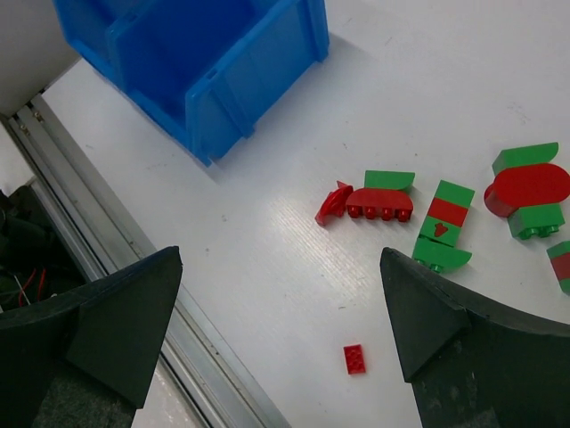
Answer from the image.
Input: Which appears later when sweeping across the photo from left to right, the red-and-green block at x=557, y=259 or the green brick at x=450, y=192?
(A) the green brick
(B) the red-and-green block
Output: (B) the red-and-green block
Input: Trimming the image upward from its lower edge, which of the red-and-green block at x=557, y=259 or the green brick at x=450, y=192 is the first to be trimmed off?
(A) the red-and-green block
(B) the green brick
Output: (A) the red-and-green block
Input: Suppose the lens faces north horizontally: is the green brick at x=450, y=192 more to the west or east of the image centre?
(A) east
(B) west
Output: (A) east
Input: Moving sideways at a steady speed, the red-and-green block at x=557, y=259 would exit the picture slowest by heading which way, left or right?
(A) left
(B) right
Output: (A) left
